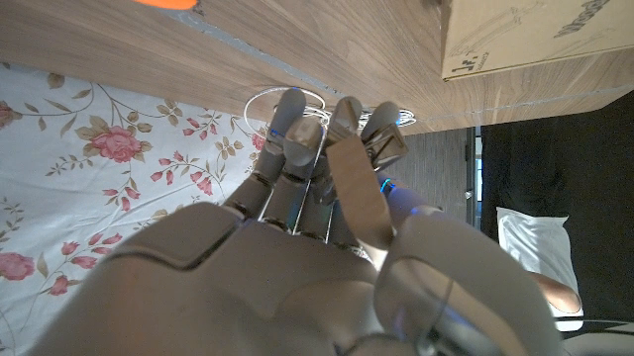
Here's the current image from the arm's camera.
[request] depth from camera for the point at [97, 244]
Answer in centimetres. Format: JSON
[reply] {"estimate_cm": 36.4}
[request] distance from camera to the point at [120, 13] in centimetres? Format: JSON
[reply] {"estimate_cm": 20.8}
[request] So how far away from us is the point at [197, 32] in this picture in centimetres? Format: JSON
[reply] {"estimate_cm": 23.6}
